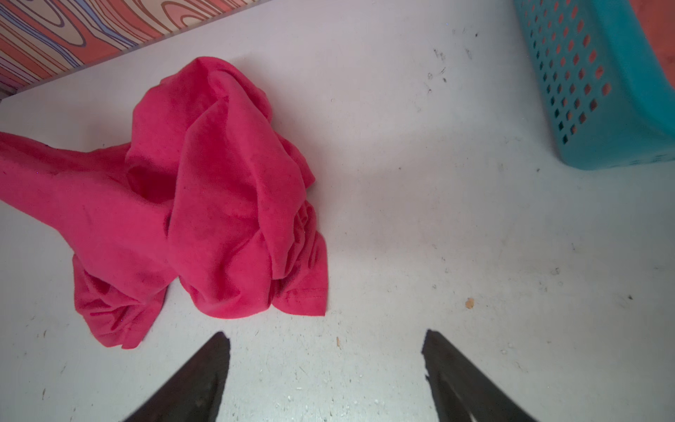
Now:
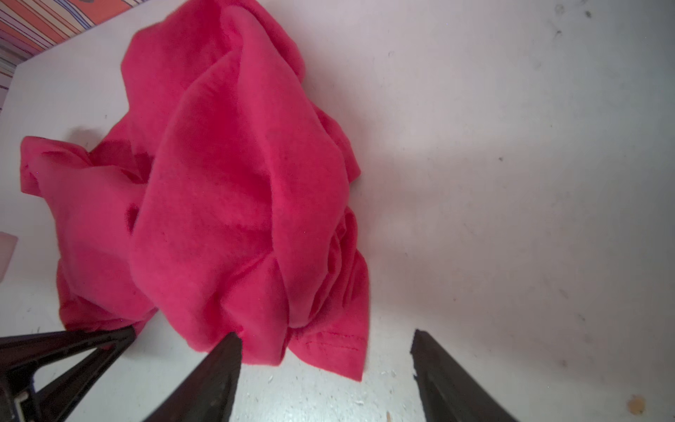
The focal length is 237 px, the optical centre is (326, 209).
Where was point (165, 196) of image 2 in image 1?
[183, 200]
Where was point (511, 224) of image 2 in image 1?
[406, 208]
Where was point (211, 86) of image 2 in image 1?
[206, 125]
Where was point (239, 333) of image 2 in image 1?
[235, 290]
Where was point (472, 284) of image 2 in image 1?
[385, 247]
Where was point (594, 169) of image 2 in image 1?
[448, 172]
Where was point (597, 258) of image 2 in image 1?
[450, 223]
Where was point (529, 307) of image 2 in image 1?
[416, 256]
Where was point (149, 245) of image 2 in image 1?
[173, 233]
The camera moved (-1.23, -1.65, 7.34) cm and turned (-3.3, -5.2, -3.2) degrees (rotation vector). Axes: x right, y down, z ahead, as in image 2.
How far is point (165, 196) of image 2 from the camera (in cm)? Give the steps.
In image 1: (183, 200)
Lens distortion: small
With the camera's turn undone = (183, 200) rotated by (3.3, 5.2, 3.2) degrees = (211, 180)
Disparity in x = 211 - 165 = 46 px
Pixels from centre = 211 - 326 = -115 px
Depth = (focal length * move right - pixels from centre * move ahead) / disparity = (237 * (-1.23) - (-115) * 7.34) / 46 = (-291.51 - (-844.1)) / 46 = 552.59 / 46 = 12.0 cm
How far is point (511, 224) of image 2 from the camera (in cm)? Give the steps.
In image 1: (406, 208)
Lens distortion: small
With the camera's turn undone = (406, 208) rotated by (3.3, 5.2, 3.2) degrees = (431, 199)
Disparity in x = 431 - 511 = -80 px
Pixels from centre = 431 - 326 = 105 px
Depth = (focal length * move right - pixels from centre * move ahead) / disparity = (237 * (-1.23) - 105 * 7.34) / (-80) = (-291.51 - 770.7) / (-80) = -1062.21 / (-80) = 13.3 cm
